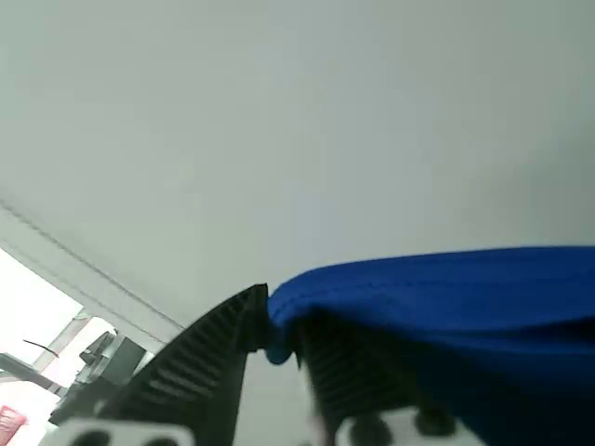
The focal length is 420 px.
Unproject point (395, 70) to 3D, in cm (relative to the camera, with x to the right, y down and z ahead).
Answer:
(9.8, -15.1, 41.3)

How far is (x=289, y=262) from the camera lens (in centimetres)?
51.8

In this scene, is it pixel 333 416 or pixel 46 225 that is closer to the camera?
pixel 333 416

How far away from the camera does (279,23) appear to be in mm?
410

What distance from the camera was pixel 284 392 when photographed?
60.3cm

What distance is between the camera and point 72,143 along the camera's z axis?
491mm

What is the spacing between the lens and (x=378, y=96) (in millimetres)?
426

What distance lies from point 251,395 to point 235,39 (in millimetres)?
474

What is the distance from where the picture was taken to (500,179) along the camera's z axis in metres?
0.447

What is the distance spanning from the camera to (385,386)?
9.0cm

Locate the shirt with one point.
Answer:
(446, 288)

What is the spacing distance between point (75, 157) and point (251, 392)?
39.4 cm

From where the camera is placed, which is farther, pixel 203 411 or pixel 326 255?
pixel 326 255

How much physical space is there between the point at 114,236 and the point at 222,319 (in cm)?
46.3

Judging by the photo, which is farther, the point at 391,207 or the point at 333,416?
the point at 391,207

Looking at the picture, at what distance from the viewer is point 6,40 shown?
18.06 inches

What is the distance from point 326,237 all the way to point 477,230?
6.69 inches

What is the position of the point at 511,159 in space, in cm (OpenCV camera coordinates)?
(22.4, -6.7, 43.7)
